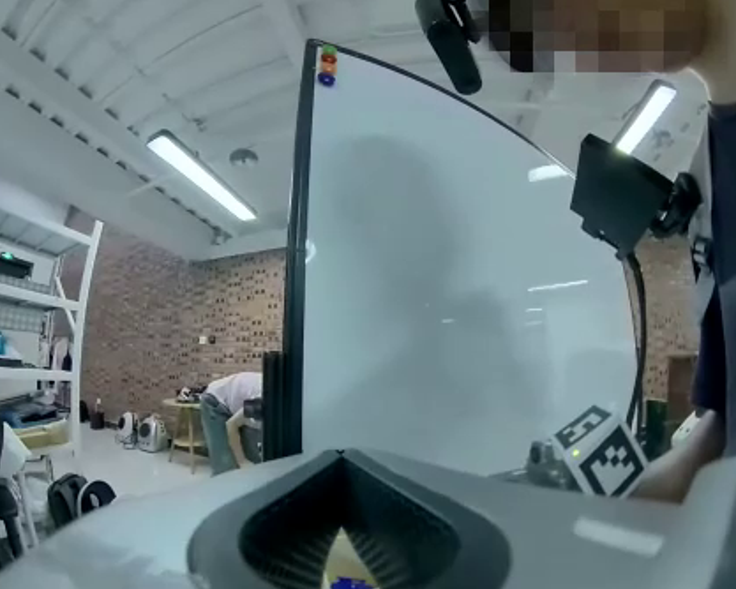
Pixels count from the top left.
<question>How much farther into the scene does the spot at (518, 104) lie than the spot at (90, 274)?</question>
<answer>34 centimeters.</answer>
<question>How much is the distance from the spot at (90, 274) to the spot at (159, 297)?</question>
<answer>233 centimeters.</answer>
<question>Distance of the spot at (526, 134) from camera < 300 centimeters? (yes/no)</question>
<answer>Yes.</answer>
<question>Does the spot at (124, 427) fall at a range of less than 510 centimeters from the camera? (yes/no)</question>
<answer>Yes.</answer>
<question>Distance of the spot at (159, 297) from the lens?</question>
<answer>307 centimeters.</answer>
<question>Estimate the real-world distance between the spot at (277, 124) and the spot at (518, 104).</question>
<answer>165 centimeters.</answer>
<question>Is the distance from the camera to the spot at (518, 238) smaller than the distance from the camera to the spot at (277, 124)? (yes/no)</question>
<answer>Yes.</answer>
